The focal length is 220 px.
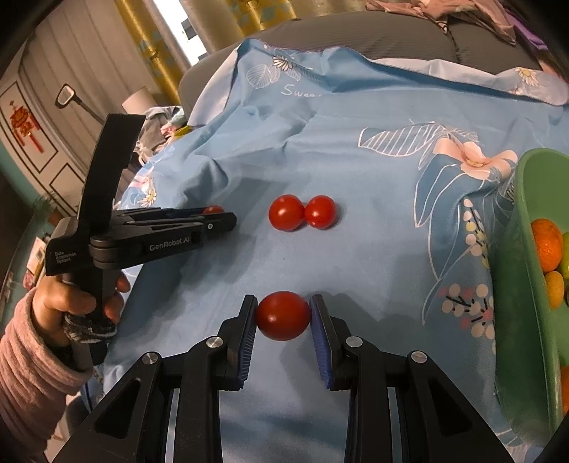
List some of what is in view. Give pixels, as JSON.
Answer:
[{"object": "grey sofa", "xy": [373, 36]}, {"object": "pink sleeve", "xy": [38, 342]}, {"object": "green basin", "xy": [523, 291]}]

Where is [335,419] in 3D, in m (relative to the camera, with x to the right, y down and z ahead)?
(0.029, 0.099, 0.092)

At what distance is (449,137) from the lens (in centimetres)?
14.6

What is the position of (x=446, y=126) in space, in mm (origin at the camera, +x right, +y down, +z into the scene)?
(209, -151, 193)

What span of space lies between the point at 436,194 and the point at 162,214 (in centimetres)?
24.9

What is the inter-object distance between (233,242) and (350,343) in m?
0.158

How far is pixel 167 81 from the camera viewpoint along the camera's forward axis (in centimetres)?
78.4

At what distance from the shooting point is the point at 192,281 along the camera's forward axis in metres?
0.197

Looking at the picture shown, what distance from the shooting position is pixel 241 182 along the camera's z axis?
0.869 ft

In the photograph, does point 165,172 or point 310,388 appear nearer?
point 310,388

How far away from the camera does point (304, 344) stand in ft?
0.429

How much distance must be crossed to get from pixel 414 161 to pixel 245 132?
0.294m

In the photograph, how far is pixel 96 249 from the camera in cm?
9.3

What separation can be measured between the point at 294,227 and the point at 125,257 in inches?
5.17

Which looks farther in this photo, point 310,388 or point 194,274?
point 194,274

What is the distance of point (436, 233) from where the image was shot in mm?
133

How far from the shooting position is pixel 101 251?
3.69 inches

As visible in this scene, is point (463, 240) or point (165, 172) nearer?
point (463, 240)
